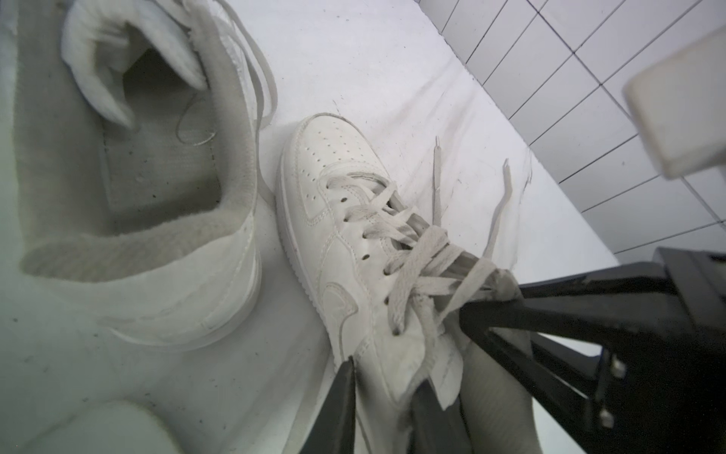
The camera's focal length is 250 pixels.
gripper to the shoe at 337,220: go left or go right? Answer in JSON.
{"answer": "left"}

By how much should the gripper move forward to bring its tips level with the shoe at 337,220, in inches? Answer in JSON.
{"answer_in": 2.8}

